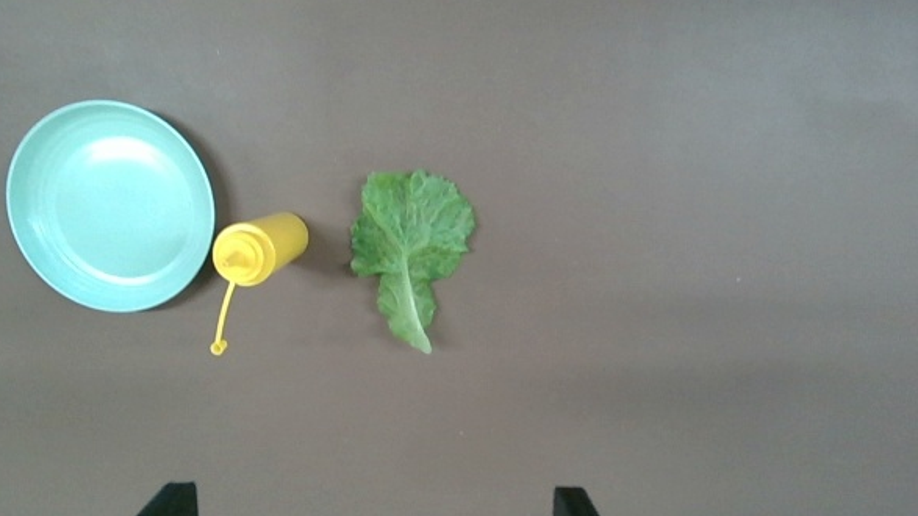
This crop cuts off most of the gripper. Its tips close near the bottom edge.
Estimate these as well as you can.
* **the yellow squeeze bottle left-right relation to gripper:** left
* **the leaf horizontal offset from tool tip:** right 6 millimeters
